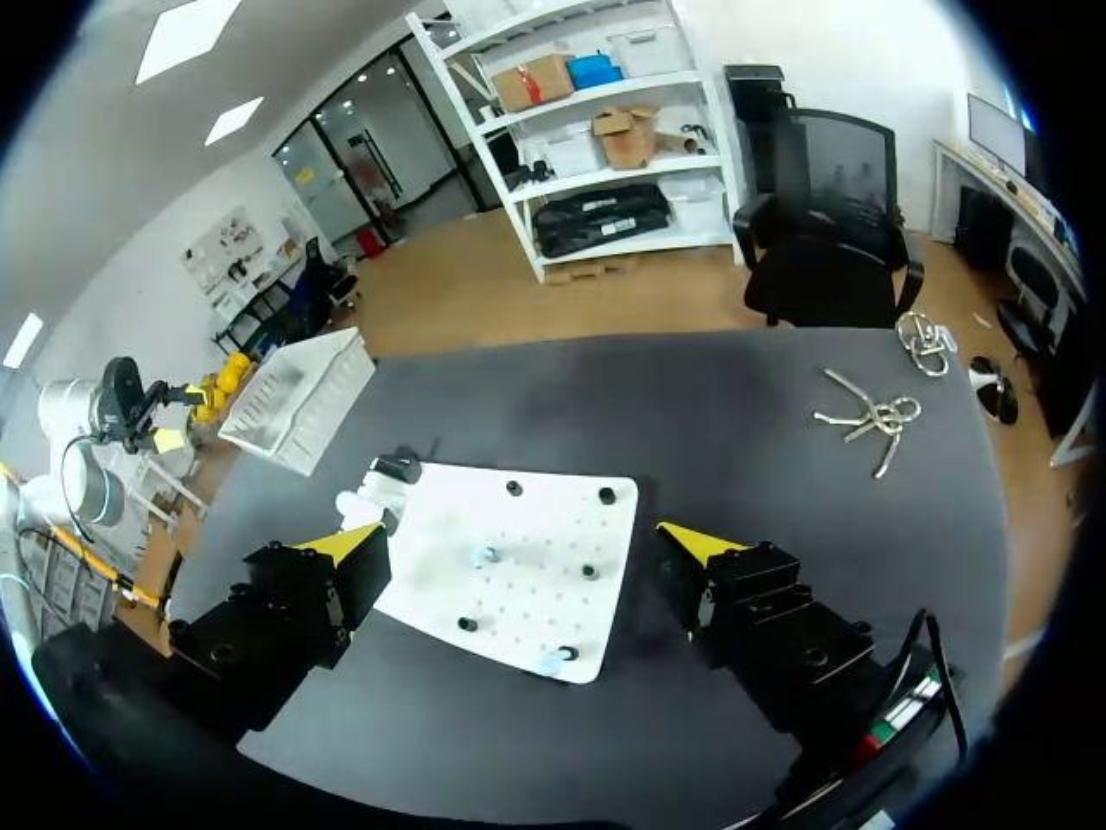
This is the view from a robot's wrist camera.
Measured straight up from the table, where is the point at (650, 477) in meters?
It's 0.000 metres up.
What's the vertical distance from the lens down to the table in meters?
The camera is at 0.260 metres.
